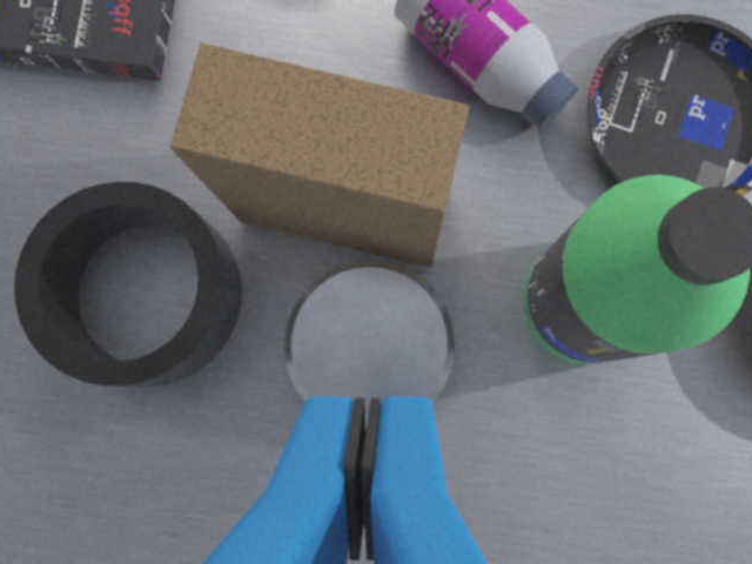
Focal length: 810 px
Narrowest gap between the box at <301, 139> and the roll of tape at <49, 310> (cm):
1.2 centimetres
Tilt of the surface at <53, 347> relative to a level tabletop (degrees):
0°
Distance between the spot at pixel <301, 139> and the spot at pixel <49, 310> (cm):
17.4 centimetres
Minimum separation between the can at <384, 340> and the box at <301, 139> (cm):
0.7 centimetres
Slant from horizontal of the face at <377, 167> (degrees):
0°
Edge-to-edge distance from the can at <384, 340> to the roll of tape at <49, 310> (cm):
3.2 centimetres
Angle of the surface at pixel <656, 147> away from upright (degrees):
90°
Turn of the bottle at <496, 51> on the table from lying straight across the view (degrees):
45°
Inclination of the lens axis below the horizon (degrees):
82°
